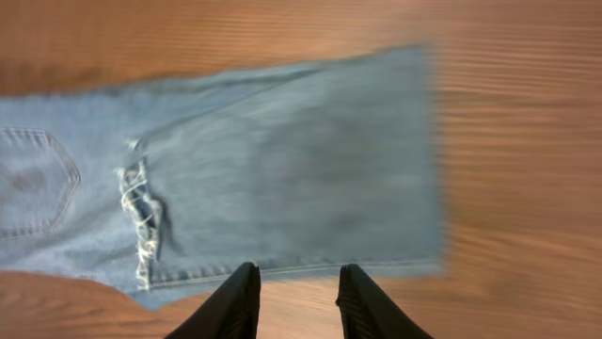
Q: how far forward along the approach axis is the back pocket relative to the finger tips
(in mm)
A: Around 241 mm
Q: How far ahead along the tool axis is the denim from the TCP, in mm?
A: Around 217 mm
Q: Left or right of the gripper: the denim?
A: Left
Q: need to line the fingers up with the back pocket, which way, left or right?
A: Left
